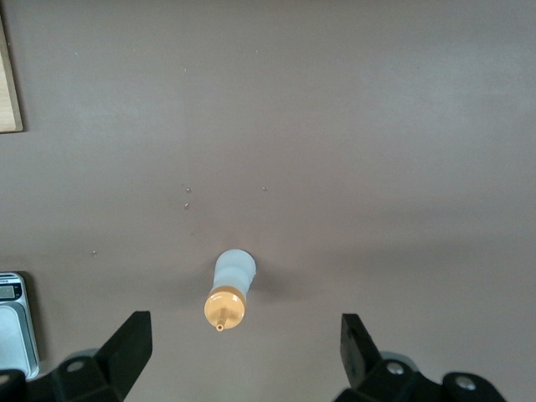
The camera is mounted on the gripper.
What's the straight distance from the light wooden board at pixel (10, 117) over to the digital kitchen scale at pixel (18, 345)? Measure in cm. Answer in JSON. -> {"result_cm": 39.2}
